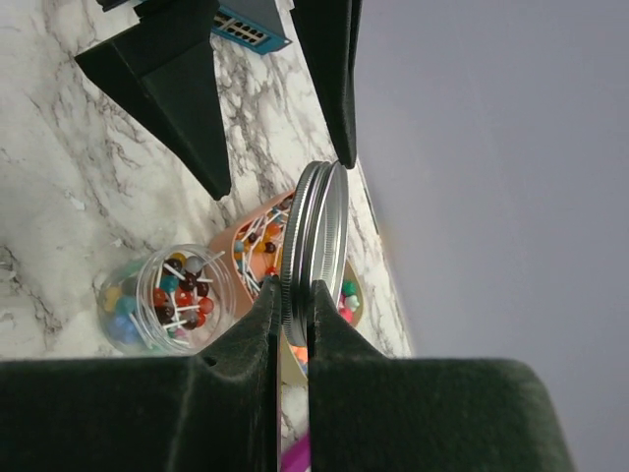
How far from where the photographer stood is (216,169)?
0.603ft

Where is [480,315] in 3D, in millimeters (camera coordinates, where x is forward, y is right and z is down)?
(727, 308, 145)

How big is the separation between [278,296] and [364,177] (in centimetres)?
68.2

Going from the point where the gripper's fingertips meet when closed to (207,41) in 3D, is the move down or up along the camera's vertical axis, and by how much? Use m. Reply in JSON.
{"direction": "up", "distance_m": 0.117}

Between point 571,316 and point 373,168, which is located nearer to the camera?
point 571,316

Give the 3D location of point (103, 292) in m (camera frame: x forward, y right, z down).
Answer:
(0.290, -0.162, 0.041)

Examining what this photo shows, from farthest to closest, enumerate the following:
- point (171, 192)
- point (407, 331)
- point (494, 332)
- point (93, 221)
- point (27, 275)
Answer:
point (407, 331)
point (494, 332)
point (171, 192)
point (93, 221)
point (27, 275)

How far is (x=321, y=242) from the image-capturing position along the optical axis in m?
0.161

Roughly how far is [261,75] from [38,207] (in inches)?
14.67

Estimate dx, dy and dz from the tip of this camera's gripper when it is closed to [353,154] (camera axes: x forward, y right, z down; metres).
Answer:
(0.012, 0.021, -0.054)

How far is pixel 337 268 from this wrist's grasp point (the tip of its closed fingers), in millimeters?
49

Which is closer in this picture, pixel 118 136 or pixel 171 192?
pixel 118 136

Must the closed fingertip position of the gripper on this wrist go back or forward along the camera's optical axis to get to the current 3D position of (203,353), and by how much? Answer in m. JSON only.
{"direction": "back", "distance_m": 0.069}

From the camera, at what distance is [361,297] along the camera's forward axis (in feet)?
1.829

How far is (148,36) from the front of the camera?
157mm

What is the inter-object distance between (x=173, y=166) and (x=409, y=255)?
52.4cm

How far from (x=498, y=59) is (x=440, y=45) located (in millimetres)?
103

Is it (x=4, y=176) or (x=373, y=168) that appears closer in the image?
(x=4, y=176)

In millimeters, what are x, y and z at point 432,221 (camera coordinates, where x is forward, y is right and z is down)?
(741, 222, -33)

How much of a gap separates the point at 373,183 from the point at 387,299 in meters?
0.234

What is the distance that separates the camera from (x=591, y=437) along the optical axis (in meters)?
0.670

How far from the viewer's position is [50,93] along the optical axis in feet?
0.970

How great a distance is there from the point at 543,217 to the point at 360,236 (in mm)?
312

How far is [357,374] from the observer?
0.111 feet

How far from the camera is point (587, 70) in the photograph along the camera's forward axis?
581mm

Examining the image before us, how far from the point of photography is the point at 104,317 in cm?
28.2

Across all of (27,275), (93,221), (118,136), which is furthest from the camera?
(118,136)
